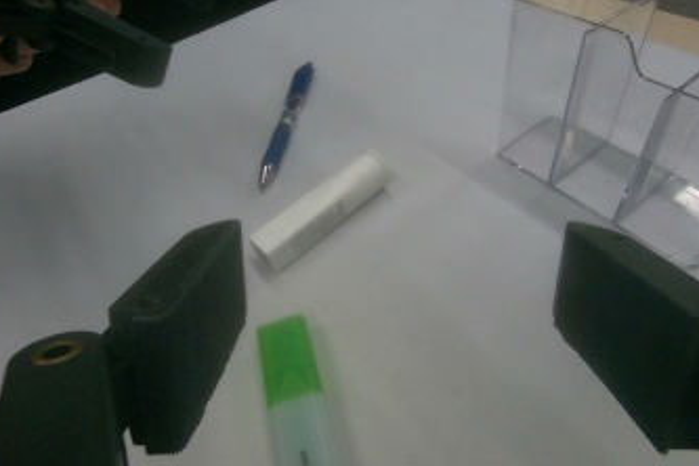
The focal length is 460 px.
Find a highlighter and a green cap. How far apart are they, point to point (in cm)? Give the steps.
Highlighter: pixel (305, 439), depth: about 17.7 cm
Green cap: pixel (292, 378), depth: about 19.5 cm
Difference in the image plane: about 1.9 cm
Depth difference = 19.5 - 17.7 = 1.8 cm
Total distance = sqrt(difference in the image plane^2 + depth difference^2) = sqrt(1.9^2 + 1.8^2) = 2.6 cm
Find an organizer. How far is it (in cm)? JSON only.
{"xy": [653, 95], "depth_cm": 18.8}
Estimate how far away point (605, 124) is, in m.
0.215
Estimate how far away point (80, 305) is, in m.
0.254
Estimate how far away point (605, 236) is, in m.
0.090
